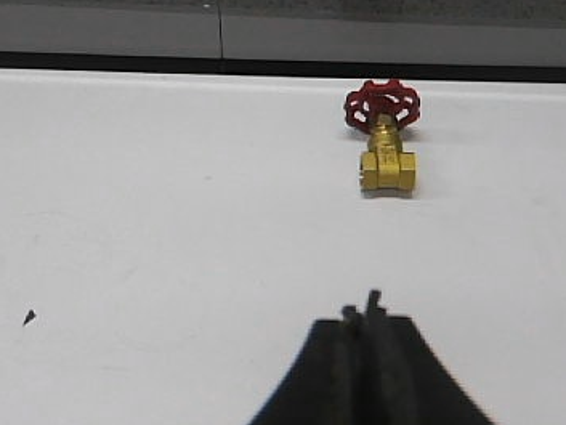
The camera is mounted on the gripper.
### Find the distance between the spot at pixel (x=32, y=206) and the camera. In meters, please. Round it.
It's about 0.50 meters away.

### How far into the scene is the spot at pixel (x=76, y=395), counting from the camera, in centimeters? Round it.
About 40 centimeters.

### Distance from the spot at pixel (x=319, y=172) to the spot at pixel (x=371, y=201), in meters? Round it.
Around 0.04 meters, point to point.

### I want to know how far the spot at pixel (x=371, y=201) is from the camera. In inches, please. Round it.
Roughly 20 inches.

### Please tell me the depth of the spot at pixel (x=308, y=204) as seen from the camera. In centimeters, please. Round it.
50 centimeters or so.

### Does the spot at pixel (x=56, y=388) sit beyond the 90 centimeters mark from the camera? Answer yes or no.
no

